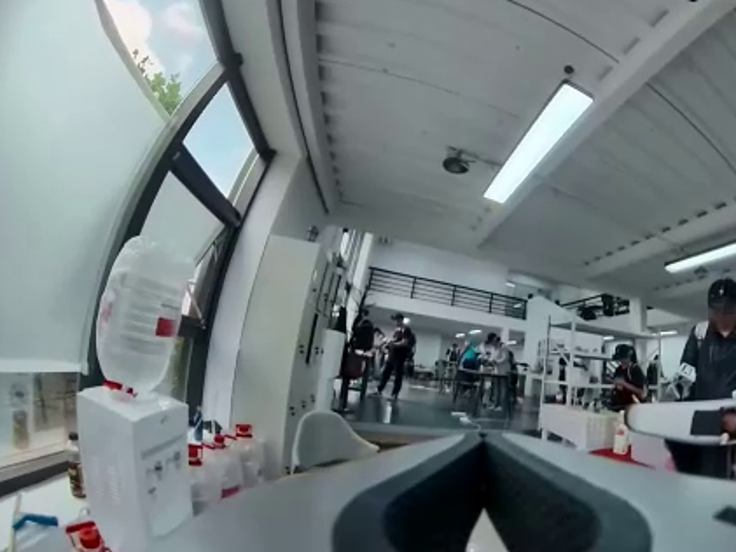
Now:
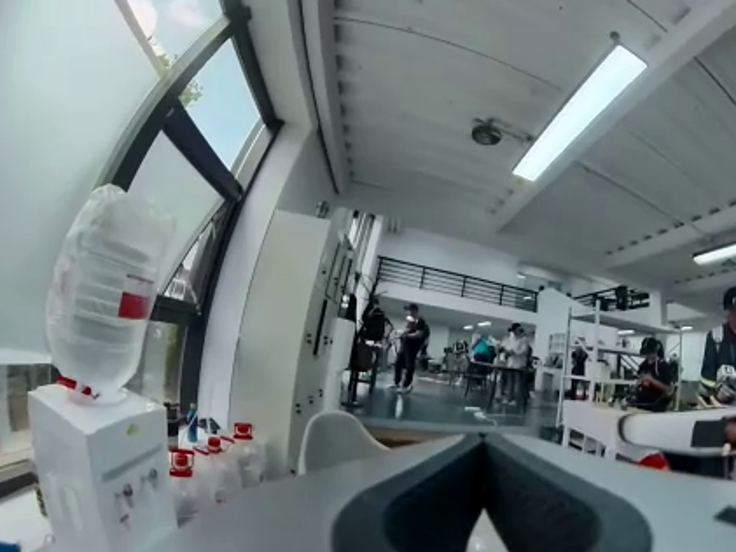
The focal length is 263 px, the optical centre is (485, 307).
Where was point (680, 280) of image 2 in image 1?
[659, 287]
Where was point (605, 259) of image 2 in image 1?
[584, 269]
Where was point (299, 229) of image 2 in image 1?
[292, 252]
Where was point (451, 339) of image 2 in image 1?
[443, 346]
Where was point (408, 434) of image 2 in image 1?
[396, 437]
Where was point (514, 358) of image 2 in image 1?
[498, 366]
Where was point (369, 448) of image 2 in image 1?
[358, 448]
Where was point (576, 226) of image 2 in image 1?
[552, 239]
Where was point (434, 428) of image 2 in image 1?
[422, 432]
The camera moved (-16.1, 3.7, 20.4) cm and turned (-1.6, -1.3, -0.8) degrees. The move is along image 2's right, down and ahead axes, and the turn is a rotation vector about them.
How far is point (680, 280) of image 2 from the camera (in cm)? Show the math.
Same point in image 1: (659, 287)
Lens distortion: too large to triangulate
Estimated depth ≈ 407.0 cm
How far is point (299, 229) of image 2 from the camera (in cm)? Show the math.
Same point in image 1: (292, 252)
Lens distortion: too large to triangulate
Estimated depth ≈ 144.8 cm
